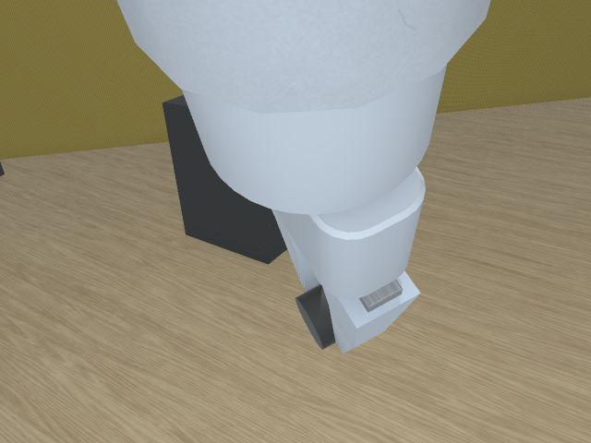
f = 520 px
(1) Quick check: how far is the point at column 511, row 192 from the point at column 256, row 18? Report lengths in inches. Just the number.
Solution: 105.3
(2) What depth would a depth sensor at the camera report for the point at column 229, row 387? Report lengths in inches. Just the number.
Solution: 61.0
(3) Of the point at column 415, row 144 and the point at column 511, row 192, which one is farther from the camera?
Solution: point at column 511, row 192
